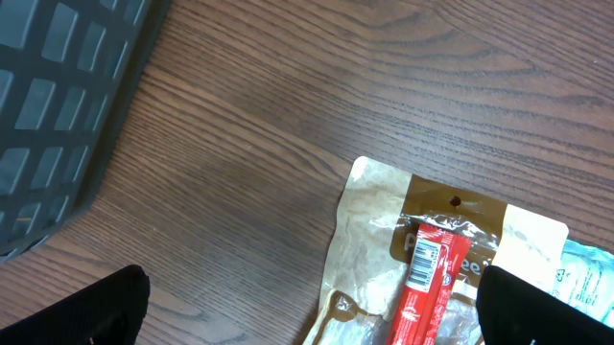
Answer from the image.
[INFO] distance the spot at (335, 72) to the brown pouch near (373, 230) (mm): 123
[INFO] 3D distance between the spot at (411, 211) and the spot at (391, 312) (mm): 79
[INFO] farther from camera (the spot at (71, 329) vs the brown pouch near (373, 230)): brown pouch near (373, 230)
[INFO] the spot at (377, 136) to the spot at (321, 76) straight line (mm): 62
